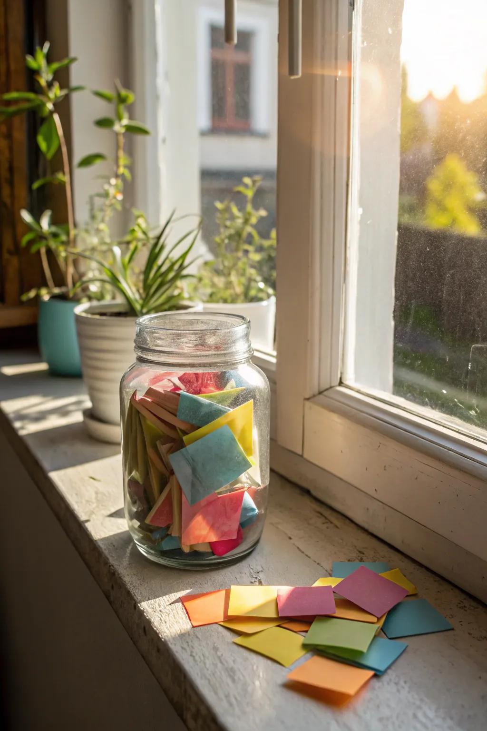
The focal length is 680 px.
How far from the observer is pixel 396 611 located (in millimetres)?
527

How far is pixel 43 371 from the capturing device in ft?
4.09

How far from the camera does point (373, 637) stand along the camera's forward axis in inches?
19.4

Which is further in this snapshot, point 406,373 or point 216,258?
point 216,258

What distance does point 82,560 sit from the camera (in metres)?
0.71

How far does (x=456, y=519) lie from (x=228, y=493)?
19 cm

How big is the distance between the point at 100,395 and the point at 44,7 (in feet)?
2.94

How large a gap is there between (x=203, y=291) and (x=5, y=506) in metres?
0.49

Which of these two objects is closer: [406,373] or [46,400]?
[406,373]

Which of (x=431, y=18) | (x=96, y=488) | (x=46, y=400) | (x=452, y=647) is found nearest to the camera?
(x=452, y=647)

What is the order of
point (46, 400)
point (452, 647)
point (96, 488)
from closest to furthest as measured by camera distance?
point (452, 647), point (96, 488), point (46, 400)

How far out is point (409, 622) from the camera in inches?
20.2

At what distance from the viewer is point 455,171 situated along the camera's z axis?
56 cm

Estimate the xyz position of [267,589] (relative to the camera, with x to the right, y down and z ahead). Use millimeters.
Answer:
(19, 182, 553)

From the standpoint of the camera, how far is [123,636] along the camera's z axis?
2.07ft

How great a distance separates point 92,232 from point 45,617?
26.4 inches

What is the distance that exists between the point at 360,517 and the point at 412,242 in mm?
271

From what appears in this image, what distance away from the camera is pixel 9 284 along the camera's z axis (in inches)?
55.4

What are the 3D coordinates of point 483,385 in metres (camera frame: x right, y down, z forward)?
(0.19, 0.02, 0.55)

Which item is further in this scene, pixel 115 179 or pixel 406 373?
pixel 115 179

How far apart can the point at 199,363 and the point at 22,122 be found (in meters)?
0.98

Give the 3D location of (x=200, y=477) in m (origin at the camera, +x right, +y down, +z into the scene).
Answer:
(-0.03, 0.09, 0.56)

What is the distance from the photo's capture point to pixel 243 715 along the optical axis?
42 cm
